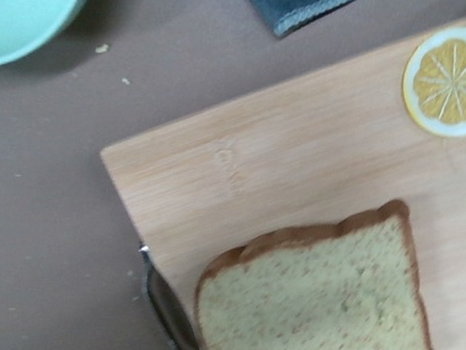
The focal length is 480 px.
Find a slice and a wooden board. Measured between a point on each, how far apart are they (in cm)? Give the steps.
Slice: pixel (308, 308), depth ≈ 29.9 cm
Wooden board: pixel (321, 147), depth ≈ 27.8 cm
Difference across the image ≈ 9.7 cm
Depth difference = 29.9 − 27.8 = 2.1 cm
Total distance = √(difference across the image² + depth difference²) = √(9.7² + 2.1²) = 9.9 cm
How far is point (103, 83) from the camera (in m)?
0.27
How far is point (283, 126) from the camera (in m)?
0.27
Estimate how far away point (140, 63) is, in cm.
26.3
